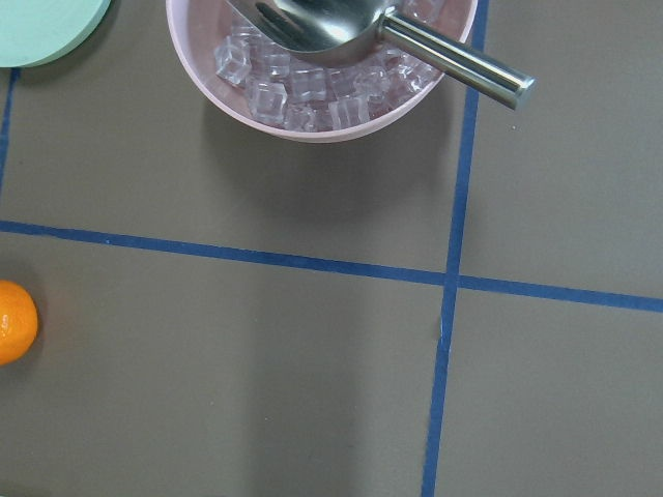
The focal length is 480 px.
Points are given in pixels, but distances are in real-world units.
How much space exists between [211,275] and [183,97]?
0.509ft

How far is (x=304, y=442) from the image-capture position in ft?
1.25

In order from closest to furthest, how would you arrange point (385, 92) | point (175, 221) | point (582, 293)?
point (385, 92) → point (582, 293) → point (175, 221)

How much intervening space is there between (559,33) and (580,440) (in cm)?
31.4

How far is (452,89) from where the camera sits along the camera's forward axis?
384mm

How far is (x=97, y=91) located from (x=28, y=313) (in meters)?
0.20

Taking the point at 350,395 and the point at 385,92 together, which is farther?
the point at 350,395

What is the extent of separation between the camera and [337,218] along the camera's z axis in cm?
38.8

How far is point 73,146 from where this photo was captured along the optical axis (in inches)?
16.52

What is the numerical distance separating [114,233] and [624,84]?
16.92 inches

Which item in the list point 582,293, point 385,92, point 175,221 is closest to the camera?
point 385,92

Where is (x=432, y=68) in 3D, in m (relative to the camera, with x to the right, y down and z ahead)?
(0.066, -0.118, 0.317)

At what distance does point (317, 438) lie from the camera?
38.0 cm

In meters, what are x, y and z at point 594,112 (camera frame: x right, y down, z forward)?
(0.202, -0.104, 0.370)

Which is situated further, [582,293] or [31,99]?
[31,99]

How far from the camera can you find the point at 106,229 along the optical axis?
41.1 centimetres

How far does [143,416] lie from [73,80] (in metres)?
0.30

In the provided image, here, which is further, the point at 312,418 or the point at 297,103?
the point at 312,418

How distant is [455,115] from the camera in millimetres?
382

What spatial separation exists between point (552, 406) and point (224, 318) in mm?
265

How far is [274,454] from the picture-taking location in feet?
1.26

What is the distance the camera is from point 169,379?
1.302ft

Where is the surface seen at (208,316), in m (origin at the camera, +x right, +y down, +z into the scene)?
(-0.103, 0.057, 0.396)
